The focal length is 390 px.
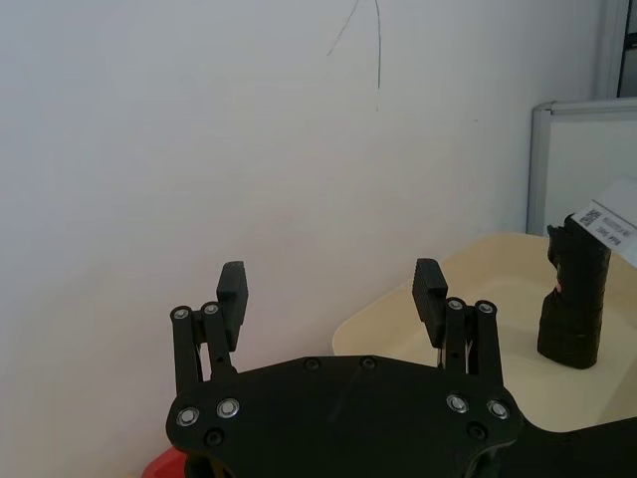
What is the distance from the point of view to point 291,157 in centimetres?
39.1

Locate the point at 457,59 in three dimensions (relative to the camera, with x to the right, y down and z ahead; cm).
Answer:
(17.6, -22.8, 48.8)

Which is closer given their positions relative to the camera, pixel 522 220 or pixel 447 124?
pixel 447 124

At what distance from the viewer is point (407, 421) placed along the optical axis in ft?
0.322

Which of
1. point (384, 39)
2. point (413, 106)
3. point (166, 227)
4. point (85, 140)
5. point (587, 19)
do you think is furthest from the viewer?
point (587, 19)

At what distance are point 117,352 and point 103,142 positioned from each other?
17.0cm

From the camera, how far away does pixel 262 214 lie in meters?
0.396

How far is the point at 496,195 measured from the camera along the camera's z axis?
0.639 m

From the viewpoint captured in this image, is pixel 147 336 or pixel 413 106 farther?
pixel 413 106

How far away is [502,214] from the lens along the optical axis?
0.672m

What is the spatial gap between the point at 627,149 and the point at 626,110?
2.54 inches

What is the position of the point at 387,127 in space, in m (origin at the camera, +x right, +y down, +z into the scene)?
(0.081, -0.131, 0.454)

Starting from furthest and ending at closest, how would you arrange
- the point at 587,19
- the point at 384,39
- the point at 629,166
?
the point at 587,19, the point at 629,166, the point at 384,39

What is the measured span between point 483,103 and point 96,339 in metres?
0.543

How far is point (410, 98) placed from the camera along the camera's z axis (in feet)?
1.511

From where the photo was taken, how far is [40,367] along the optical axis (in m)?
0.288

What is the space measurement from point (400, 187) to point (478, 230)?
216 mm

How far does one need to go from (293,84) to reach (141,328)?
0.257 meters

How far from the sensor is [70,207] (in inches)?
11.18

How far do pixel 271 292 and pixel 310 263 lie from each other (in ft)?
0.194

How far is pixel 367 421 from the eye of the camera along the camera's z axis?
0.325ft

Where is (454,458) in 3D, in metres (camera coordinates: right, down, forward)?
(0.032, 0.050, 0.090)
